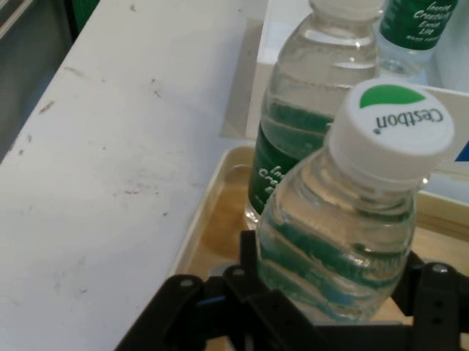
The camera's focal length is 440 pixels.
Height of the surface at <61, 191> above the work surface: 0.0 inches
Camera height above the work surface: 11.0 inches
